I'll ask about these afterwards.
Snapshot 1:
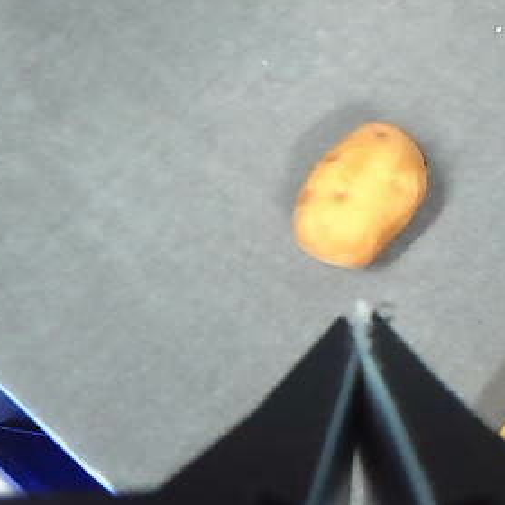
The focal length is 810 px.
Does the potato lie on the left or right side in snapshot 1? right
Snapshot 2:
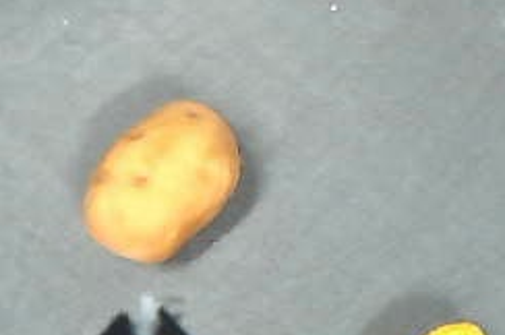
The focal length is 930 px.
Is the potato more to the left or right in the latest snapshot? left
